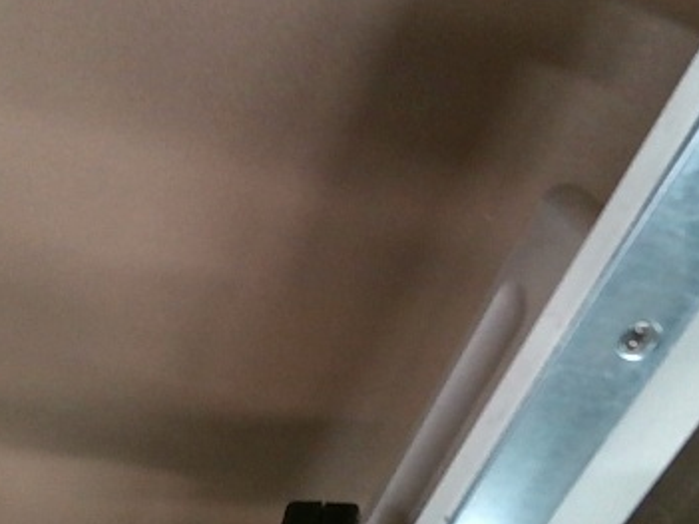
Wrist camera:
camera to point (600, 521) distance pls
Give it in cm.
13.6 cm
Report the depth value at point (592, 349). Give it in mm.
113 mm
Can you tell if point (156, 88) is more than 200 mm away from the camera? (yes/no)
No
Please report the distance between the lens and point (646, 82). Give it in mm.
155 mm
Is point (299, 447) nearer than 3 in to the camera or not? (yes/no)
No
